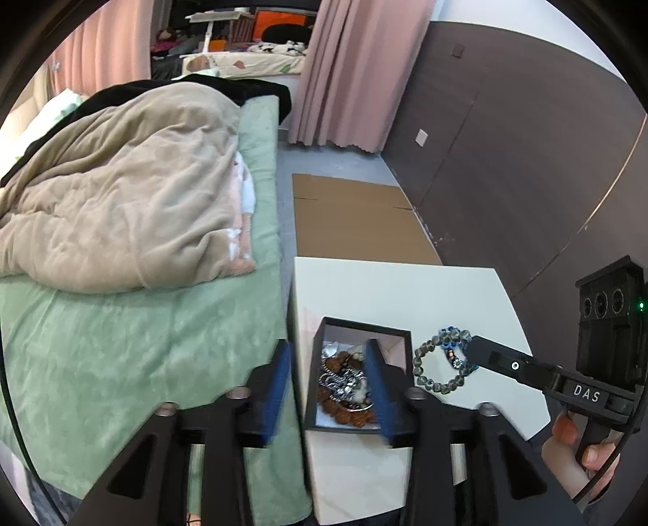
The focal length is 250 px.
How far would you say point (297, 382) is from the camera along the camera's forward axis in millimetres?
289

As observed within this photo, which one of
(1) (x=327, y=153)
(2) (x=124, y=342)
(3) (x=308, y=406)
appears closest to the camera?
(3) (x=308, y=406)

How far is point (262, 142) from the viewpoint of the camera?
60.7 cm

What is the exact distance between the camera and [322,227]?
109.4cm

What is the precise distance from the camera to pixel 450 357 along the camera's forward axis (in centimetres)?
32.4

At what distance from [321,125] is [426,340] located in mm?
1517

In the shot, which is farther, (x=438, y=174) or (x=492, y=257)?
(x=438, y=174)

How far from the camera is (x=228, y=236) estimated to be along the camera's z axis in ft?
1.066

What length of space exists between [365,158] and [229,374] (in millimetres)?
1728

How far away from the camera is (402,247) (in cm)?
112.7

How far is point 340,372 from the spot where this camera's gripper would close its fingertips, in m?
0.145

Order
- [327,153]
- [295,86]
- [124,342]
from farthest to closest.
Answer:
[327,153] > [295,86] > [124,342]

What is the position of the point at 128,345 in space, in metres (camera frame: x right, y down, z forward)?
(-0.248, 0.081, 0.233)

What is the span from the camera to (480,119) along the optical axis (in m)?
0.760

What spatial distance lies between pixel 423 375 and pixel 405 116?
1629 mm

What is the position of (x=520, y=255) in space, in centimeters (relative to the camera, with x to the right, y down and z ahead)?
(68.7, -9.1, 68.0)

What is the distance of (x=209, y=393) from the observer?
236 mm

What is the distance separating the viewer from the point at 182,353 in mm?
255

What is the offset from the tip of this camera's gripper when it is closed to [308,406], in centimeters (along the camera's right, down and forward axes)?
(-1.6, 8.0, 7.8)

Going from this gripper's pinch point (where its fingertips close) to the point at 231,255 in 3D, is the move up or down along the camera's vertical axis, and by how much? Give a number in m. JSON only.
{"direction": "up", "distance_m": 0.070}

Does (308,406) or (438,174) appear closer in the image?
(308,406)

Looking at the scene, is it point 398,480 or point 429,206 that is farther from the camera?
point 429,206

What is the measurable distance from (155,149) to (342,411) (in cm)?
53.1

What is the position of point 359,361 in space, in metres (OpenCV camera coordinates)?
(0.039, 0.093, 0.275)

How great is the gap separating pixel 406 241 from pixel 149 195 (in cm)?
108.6

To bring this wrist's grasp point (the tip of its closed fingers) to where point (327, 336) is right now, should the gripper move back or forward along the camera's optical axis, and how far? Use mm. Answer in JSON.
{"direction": "forward", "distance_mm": 156}

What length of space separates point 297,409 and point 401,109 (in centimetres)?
179.1
